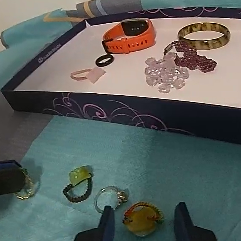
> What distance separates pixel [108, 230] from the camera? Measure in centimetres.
Approximately 9.7 cm.
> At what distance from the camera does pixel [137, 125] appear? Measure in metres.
0.178 m, roughly.
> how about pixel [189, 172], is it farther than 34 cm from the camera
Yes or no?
No
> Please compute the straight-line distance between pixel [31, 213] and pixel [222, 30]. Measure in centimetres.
Roughly 27.5 cm in a straight line.
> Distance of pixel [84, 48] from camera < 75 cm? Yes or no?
Yes
